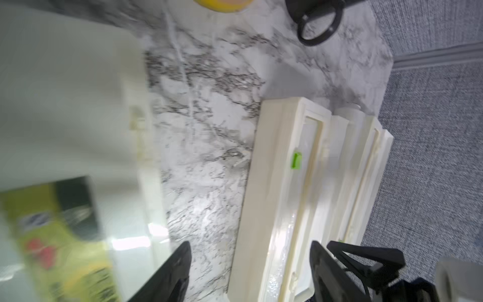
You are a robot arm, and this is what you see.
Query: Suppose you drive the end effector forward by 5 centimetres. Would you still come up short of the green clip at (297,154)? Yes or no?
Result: yes
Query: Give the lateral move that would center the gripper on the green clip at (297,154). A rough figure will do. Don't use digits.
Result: right by seven centimetres
